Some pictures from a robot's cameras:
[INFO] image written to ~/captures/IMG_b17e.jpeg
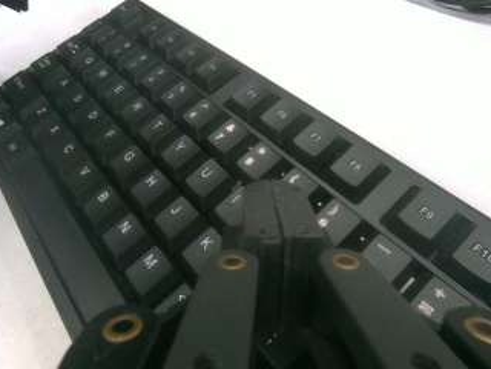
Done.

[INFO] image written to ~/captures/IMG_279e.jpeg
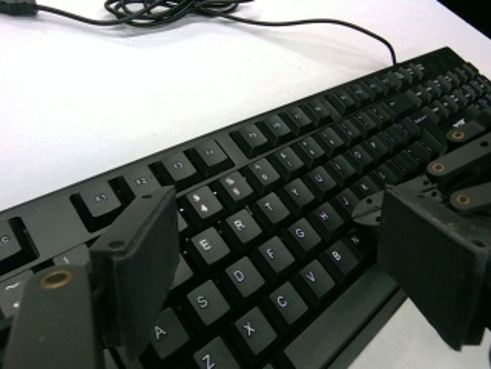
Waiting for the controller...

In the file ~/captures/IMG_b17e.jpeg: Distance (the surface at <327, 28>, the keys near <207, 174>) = 0.13 metres
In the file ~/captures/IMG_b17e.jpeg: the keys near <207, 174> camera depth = 0.13 metres
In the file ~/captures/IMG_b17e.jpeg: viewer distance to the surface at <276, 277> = 0.08 metres
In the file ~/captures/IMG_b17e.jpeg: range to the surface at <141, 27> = 0.20 metres
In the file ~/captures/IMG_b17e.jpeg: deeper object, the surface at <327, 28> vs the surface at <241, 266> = The surface at <327, 28>
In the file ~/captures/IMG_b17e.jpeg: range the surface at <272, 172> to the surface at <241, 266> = 0.07 metres
